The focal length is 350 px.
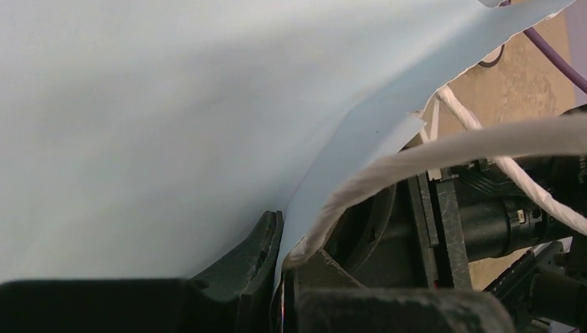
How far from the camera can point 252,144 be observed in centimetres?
16.0

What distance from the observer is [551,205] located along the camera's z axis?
172mm

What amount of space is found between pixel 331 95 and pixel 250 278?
0.343 feet

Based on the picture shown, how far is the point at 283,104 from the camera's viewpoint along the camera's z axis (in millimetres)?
161

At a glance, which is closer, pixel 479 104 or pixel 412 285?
pixel 412 285

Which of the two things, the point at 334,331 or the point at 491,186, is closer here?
the point at 334,331

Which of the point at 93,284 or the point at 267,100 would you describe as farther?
the point at 267,100

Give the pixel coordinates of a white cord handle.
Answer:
(479, 137)

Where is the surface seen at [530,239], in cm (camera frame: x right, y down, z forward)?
(13.6, 4.2, 19.4)

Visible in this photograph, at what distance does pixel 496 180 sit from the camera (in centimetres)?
19.6

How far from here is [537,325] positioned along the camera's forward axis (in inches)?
18.35

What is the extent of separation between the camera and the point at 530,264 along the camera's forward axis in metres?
0.483

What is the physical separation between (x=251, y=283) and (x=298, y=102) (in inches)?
4.04

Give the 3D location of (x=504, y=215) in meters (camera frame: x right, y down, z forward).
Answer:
(0.119, 0.027, 0.190)

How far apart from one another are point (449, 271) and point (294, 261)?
116 millimetres

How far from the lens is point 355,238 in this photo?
0.603 feet

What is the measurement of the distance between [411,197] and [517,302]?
0.410 m

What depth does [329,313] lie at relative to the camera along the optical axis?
32mm
